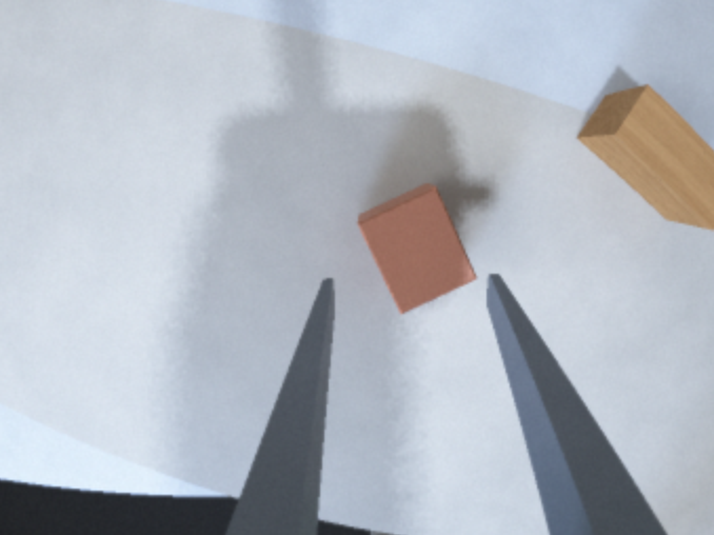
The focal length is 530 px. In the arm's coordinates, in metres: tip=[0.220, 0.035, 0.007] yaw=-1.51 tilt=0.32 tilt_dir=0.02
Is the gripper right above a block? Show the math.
Block: at (415, 247)
Going straight down, the gripper lands at: (396, 241)
Error right in the picture ≈ 0.010 m
Error up in the picture ≈ -0.004 m
Picture right, in the arm's axes = (cos(yaw), sin(yaw)) = (cos(-1.51), sin(-1.51)) = (0.061, -0.998)
Picture up, in the arm's axes = (-sin(yaw), cos(yaw)) = (0.998, 0.061)
Move = error right × picture right + error up × picture up = 0.010 × (0.061, -0.998) + (-0.004) × (0.998, 0.061) = (-0.003, -0.010) m
Goal = tip + move = (0.220, 0.035) + (-0.003, -0.010) = (0.217, 0.025) m
Length of the move = √((-0.003)² + (-0.010)²) = 0.010 m
Lined up (within 0.02 m)? 0.010 < 0.02, so yes
